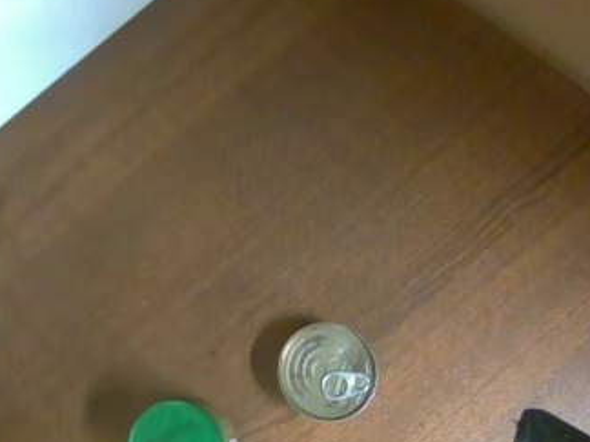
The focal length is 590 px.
Let's figure out how wide the tin can located at (x=326, y=355) is. (in centimeters) Digits only. 7.3
